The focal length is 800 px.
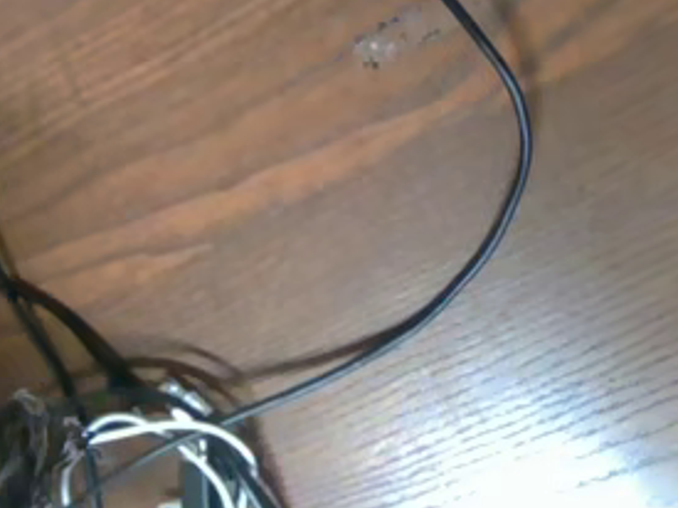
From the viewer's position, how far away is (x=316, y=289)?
357mm

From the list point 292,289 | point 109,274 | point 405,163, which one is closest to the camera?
point 405,163

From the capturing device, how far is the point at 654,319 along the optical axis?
31.5 cm

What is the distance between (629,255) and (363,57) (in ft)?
0.45

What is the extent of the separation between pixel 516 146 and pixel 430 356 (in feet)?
0.32

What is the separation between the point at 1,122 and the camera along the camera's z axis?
393 mm

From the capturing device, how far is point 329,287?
0.35 m

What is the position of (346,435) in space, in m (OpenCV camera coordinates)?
(0.005, 0.079, 0.364)

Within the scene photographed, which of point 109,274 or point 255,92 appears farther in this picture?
point 109,274

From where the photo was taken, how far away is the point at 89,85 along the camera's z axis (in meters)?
0.38

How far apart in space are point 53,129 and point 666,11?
10.92 inches

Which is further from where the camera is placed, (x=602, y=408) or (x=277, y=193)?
(x=277, y=193)

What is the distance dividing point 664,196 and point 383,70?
0.414 ft

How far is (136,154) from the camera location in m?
0.37

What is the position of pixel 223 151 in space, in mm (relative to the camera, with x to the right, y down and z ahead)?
(-50, -46, 361)

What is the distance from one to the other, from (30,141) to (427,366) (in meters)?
0.21

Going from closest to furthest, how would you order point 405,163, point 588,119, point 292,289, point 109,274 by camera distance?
point 588,119, point 405,163, point 292,289, point 109,274

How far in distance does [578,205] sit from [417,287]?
7.6cm

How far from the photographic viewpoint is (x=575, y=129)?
0.31 metres

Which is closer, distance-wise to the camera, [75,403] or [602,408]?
[602,408]

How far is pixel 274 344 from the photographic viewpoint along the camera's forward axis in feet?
1.21

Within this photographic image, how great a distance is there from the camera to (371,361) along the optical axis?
35.5 cm

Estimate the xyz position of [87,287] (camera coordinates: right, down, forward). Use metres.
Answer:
(-0.116, 0.015, 0.392)
